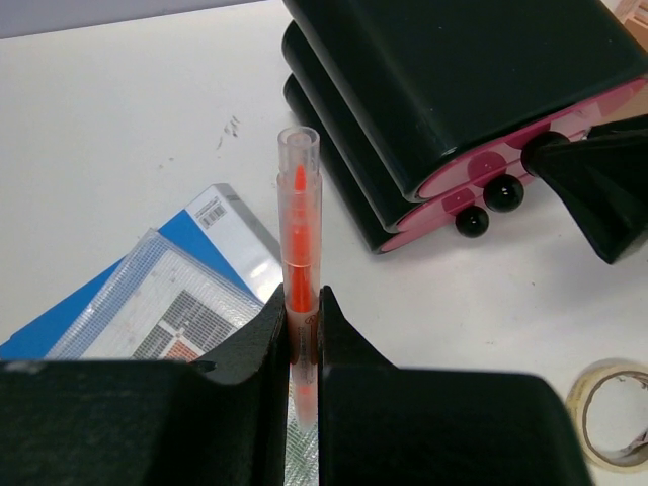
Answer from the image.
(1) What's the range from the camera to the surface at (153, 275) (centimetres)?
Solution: 35.3 cm
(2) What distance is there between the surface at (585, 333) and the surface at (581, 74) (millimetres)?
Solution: 250 mm
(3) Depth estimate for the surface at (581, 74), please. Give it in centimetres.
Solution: 24.1 cm
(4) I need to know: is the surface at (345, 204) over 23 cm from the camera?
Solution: yes
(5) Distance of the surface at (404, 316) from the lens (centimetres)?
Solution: 36.8 cm
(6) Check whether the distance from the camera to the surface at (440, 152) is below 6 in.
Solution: no
